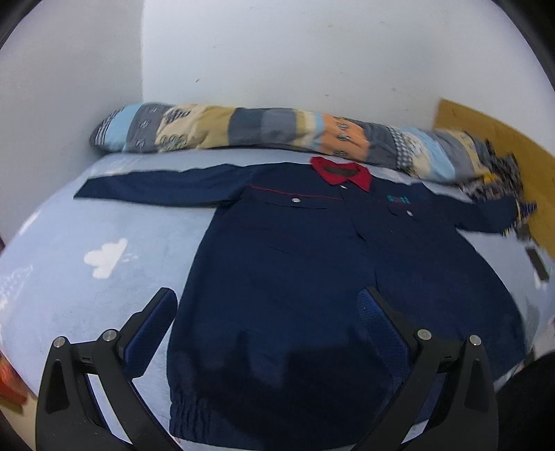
Judging from the image, how far is the point at (92,314) from the point at (172,176)?
A) 40.3 centimeters
B) 20.0 centimeters

A)

What's the camera's distance to the point at (398,333)?
A) 6.4 centimeters
B) 10.8 centimeters

A)

quick check: the point at (110,109) or the point at (172,176) closer to cam?
A) the point at (172,176)
B) the point at (110,109)

A)

Estimate the true distance between the point at (361,396) and the point at (398,333).
A) 58.8 centimeters
B) 36.6 centimeters
C) 14.2 centimeters
D) 22.8 centimeters

C)

What is the depth value of the point at (361,396)?
A) 29.7 centimeters
B) 64.4 centimeters
C) 13.7 centimeters

C)

